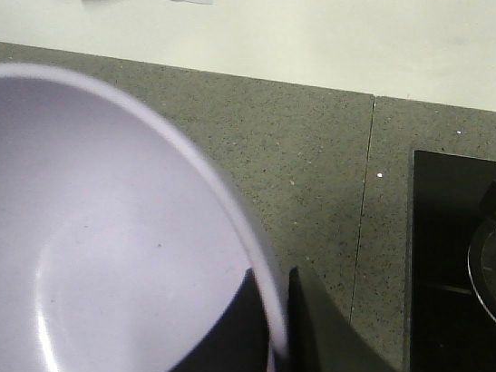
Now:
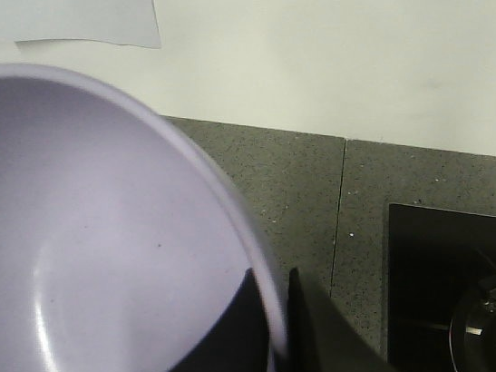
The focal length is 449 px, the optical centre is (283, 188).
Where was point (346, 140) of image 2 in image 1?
[375, 96]
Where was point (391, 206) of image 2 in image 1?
[416, 152]
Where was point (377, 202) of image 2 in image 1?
[403, 149]
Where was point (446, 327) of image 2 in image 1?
[464, 250]
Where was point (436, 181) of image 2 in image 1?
[458, 132]
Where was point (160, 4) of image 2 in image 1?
out of view
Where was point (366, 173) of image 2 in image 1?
[394, 125]
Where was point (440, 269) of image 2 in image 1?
[460, 204]
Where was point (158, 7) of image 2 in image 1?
out of view
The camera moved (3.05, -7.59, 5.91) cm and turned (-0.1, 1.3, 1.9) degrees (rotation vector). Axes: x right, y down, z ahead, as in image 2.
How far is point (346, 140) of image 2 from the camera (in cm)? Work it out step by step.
Same point in image 1: (375, 96)
Lens distortion: small
Without the rotation = (375, 96) rotated by (0.1, -1.3, -1.9) degrees = (361, 93)
Shift in y = 93 − 140 = -47 px
Pixels from centre = 93 − 188 = -95 px
Depth = (focal length × move down − pixels from centre × move ahead) / shift = (449 × (-7.59) − (-95) × 5.91) / (-47) = (-3407.91 − (-561.45)) / (-47) = -2846.46 / (-47) = 60.6 cm
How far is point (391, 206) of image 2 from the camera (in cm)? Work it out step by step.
Same point in image 1: (416, 152)
Lens distortion: small
Without the rotation = (416, 152) rotated by (0.1, -1.3, -1.9) degrees = (404, 147)
Shift in y = 147 − 206 = -59 px
Pixels from centre = 147 − 188 = -41 px
Depth = (focal length × move down − pixels from centre × move ahead) / shift = (449 × (-7.59) − (-41) × 5.91) / (-59) = (-3407.91 − (-242.31)) / (-59) = -3165.6 / (-59) = 53.7 cm
